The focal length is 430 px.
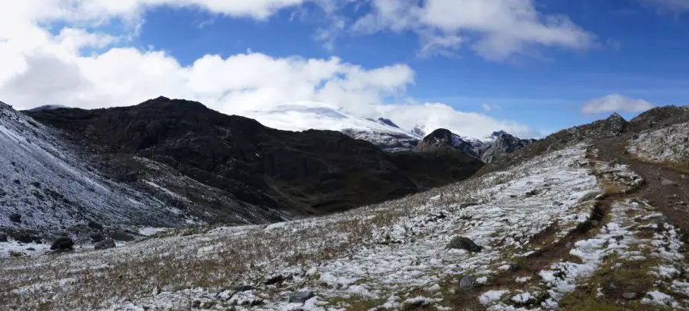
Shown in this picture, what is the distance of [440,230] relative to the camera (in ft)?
75.7

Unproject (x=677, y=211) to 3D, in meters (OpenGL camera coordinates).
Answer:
(15.11, -2.53, -19.78)

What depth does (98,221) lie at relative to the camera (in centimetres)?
6247

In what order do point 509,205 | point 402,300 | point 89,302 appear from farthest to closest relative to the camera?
1. point 509,205
2. point 89,302
3. point 402,300

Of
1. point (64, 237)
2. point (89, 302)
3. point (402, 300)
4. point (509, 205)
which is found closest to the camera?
point (402, 300)

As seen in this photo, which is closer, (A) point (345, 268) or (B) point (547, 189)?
(A) point (345, 268)

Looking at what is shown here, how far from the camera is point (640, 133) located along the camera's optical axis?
159 feet

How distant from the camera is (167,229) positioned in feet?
236

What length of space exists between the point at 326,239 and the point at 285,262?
5.31 metres

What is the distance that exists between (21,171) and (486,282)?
2915 inches

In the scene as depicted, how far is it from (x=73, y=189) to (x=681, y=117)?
292 ft

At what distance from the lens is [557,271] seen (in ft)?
47.0

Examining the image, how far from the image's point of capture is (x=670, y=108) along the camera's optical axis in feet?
197

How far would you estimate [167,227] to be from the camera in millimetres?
75720

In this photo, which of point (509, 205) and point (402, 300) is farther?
point (509, 205)

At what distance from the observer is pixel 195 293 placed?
55.2ft

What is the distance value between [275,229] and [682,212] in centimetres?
2843

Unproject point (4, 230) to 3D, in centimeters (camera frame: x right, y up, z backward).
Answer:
(-3604, -792, -4582)

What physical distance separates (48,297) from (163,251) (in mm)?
14219

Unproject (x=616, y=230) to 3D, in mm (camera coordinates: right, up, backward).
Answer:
(10855, -3008, -17371)

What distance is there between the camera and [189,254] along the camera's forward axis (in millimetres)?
28927

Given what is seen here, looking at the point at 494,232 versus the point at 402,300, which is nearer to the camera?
the point at 402,300

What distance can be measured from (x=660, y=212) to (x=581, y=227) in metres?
3.89
